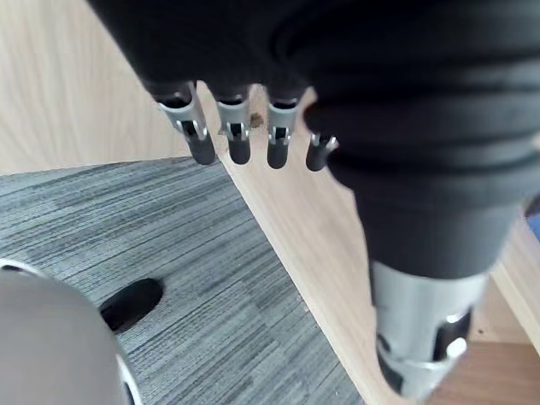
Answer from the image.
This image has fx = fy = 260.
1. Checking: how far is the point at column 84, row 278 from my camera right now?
around 48.1 cm
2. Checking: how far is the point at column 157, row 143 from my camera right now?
around 50.1 cm
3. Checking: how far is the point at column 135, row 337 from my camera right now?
around 48.0 cm
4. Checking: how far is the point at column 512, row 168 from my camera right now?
around 3.7 cm
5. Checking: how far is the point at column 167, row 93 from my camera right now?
around 8.9 cm
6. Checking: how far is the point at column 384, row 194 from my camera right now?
around 4.5 cm
